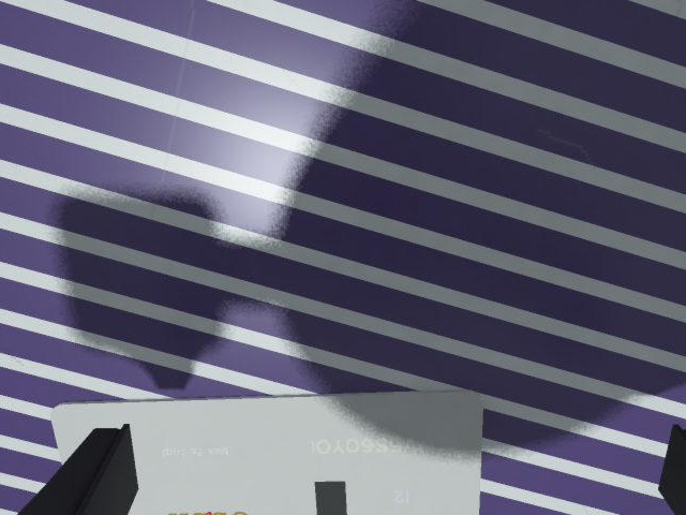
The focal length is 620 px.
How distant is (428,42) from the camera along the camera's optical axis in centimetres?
10.0

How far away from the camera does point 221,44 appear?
0.100 m

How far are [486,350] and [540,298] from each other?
0.014m

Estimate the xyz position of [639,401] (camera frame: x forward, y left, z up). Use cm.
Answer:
(12.2, -5.8, -2.8)

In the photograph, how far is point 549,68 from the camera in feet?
0.332

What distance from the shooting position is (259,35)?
100 mm

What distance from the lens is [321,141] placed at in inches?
4.16

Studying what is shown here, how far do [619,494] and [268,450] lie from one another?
74 millimetres

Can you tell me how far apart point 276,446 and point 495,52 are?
0.278ft

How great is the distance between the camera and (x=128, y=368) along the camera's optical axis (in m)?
0.121

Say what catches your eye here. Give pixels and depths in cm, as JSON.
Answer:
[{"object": "card", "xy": [295, 452], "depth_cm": 12.6}]

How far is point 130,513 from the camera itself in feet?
0.434

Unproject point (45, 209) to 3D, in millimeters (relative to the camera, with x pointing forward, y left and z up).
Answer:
(110, 53, 8)

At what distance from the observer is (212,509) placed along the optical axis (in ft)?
0.432

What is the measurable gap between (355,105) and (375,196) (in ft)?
0.052
